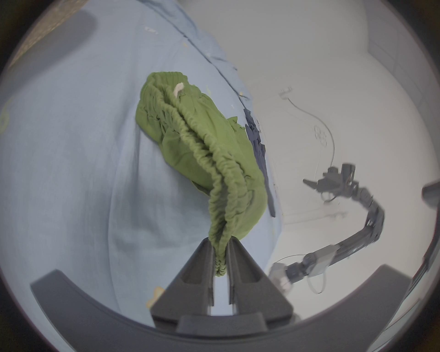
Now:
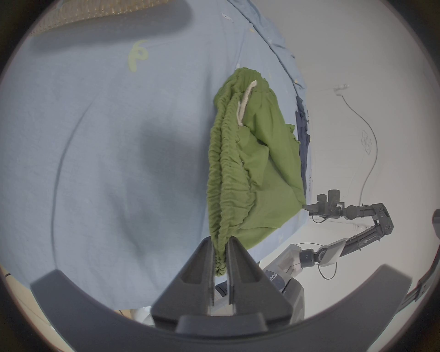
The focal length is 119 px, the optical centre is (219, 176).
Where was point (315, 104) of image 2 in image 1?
[264, 112]
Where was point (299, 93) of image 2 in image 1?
[246, 105]
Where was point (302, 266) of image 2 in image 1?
[291, 282]
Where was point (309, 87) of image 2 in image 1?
[256, 98]
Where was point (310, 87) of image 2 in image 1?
[257, 97]
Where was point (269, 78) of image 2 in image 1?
[207, 93]
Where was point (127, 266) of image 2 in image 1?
out of view
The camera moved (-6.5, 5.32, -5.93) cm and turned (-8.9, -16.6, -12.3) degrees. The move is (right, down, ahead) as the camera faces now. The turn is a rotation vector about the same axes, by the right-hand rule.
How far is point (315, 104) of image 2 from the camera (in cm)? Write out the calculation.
In image 1: (264, 112)
Lens distortion: too large to triangulate
Depth by eye: about 93.9 cm
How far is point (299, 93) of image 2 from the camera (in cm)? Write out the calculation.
In image 1: (246, 105)
Lens distortion: too large to triangulate
Depth by eye: about 66.8 cm
